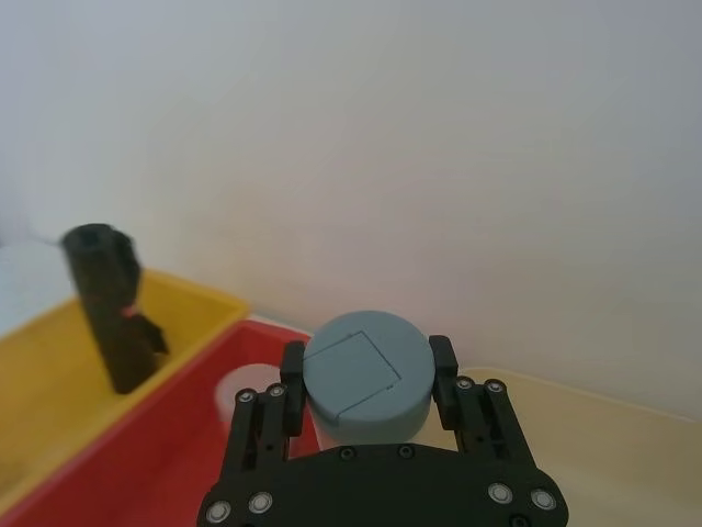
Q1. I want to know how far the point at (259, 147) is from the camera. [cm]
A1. 41.8

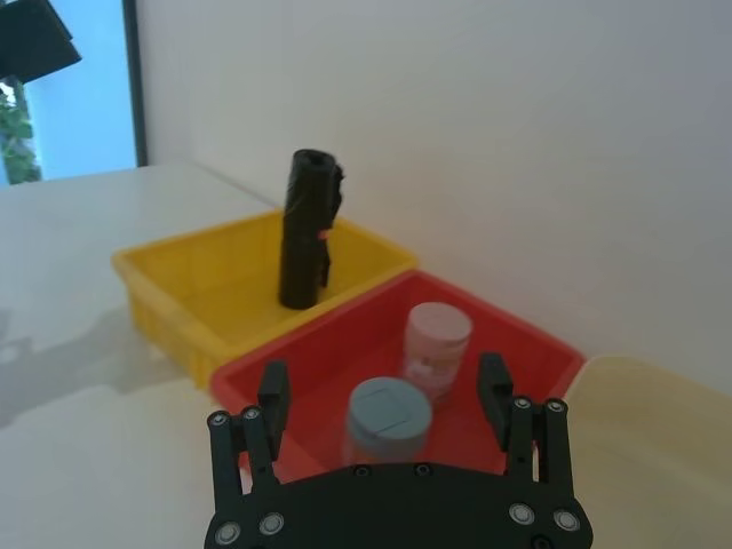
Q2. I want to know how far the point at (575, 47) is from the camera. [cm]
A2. 38.2

